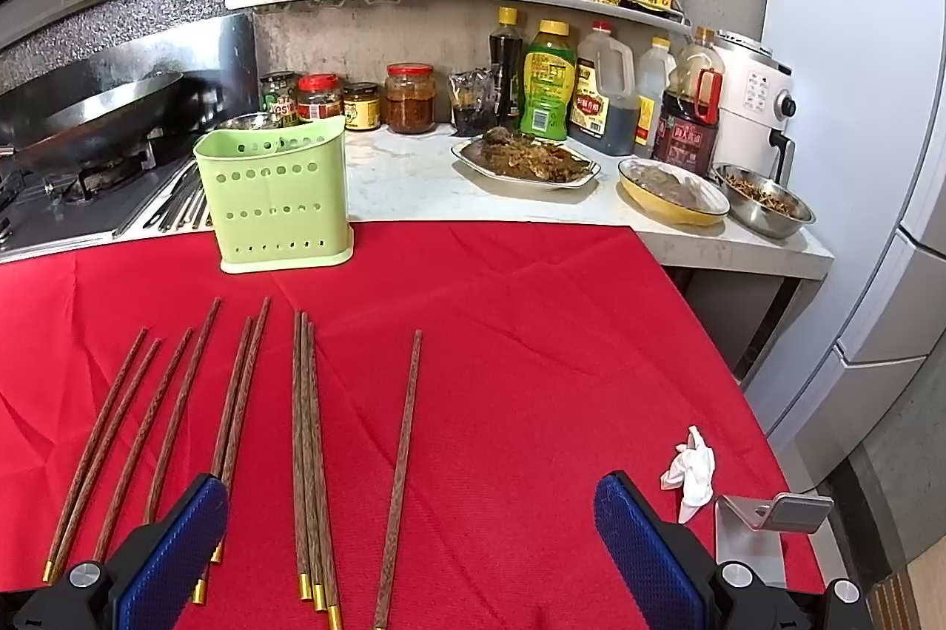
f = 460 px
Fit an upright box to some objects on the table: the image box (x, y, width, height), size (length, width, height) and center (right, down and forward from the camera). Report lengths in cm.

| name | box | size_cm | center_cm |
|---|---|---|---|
| crumpled white tissue | [660, 426, 55, 98] | [5.4, 3.8, 3.0] | [15.3, 10.6, 27.8] |

